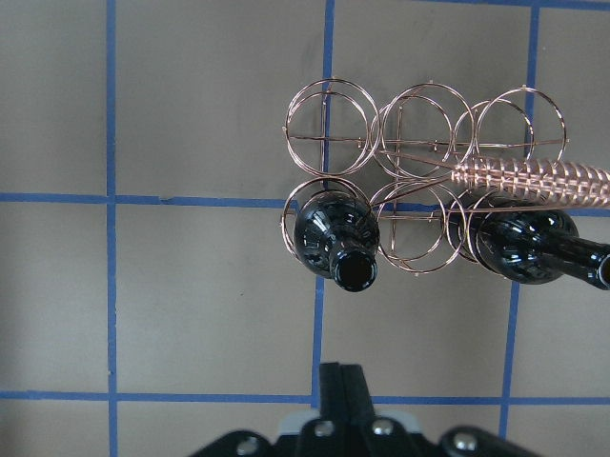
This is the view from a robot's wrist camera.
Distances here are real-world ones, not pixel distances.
the spot at (x=536, y=328) ↔ the spot at (x=225, y=393) distance: 38.9 cm
the spot at (x=293, y=391) ↔ the spot at (x=328, y=165) distance: 27.8 cm
the spot at (x=134, y=86) ↔ the spot at (x=52, y=41) distance: 10.1 cm
camera range to the spot at (x=293, y=391): 54.3 cm
the spot at (x=52, y=41) depth value: 49.1 cm
camera depth of the spot at (x=328, y=165): 51.5 cm
depth to the spot at (x=536, y=328): 54.5 cm
the spot at (x=583, y=99) depth (from camera): 51.8 cm
